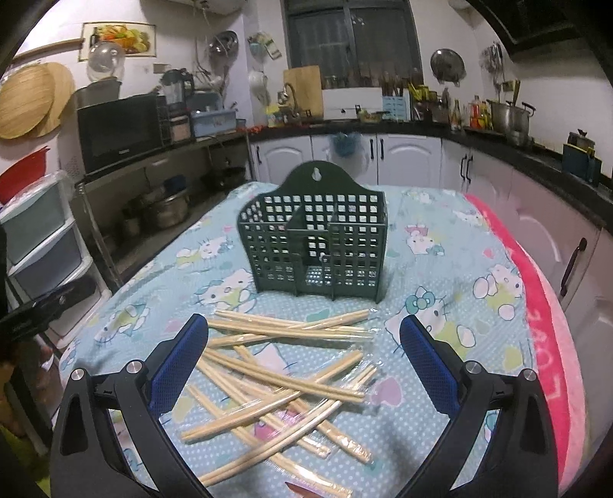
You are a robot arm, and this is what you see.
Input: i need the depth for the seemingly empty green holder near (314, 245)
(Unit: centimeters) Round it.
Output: 31 centimeters
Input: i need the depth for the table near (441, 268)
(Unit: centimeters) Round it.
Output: 32 centimeters
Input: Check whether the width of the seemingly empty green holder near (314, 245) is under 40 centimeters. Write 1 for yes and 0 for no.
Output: 1
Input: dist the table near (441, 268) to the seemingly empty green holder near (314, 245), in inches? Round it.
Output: 8 inches
